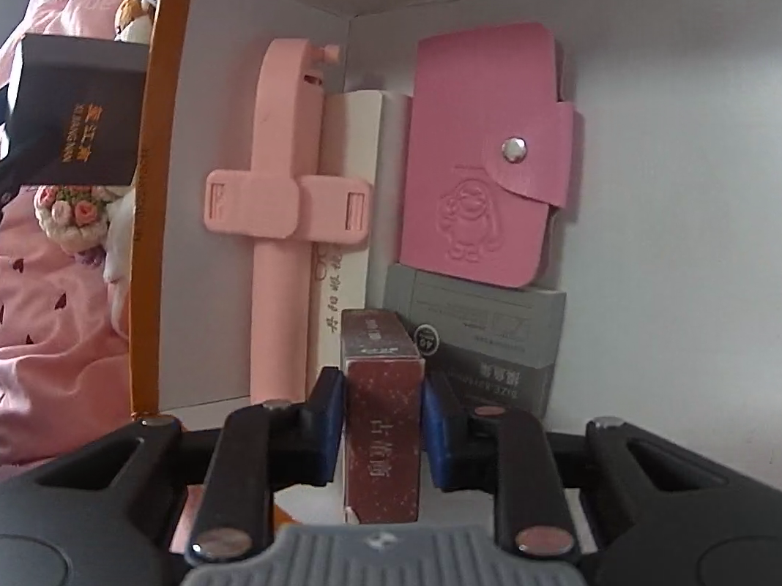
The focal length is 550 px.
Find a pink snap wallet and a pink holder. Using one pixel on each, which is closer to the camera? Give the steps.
Pink snap wallet: at (490, 149), depth ~ 20.8 cm
Pink holder: at (278, 202), depth ~ 22.9 cm
Depths: 20.8 < 22.9
Closer to the camera: pink snap wallet
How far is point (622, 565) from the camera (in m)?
0.05
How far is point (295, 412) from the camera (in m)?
0.10
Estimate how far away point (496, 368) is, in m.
0.21
